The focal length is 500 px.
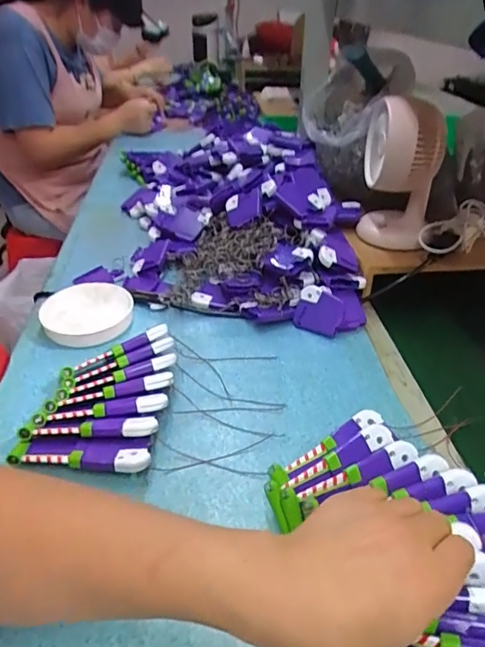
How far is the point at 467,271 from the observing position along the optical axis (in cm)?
63.7

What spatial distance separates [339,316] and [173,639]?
0.377m

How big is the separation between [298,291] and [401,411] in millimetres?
207

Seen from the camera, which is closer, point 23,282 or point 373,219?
point 373,219

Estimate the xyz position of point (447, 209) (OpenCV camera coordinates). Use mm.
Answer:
(287, -159, 694)

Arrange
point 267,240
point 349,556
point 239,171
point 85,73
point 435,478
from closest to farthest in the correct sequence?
1. point 349,556
2. point 435,478
3. point 267,240
4. point 239,171
5. point 85,73

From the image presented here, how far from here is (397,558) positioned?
0.820ft

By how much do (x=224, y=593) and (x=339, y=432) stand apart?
23.3 centimetres

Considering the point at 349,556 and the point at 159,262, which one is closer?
the point at 349,556

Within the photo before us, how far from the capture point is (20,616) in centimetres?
26.5

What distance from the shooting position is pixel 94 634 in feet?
1.058

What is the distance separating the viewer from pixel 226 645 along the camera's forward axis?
12.55 inches

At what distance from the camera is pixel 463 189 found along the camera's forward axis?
2.363 ft

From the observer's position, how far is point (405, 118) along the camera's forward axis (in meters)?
0.586

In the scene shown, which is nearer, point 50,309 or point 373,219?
point 50,309

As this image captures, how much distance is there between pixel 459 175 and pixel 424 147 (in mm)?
168

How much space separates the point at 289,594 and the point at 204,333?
40.3 cm

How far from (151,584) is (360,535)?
0.360ft

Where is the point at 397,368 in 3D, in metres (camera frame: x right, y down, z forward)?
(0.174, 0.050, 0.557)

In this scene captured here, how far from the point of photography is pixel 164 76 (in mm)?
2184

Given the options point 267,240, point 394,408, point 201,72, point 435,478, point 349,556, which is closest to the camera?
point 349,556

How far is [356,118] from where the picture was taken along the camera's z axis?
0.703 metres

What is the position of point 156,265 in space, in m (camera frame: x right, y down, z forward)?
(-0.123, -0.082, 0.708)
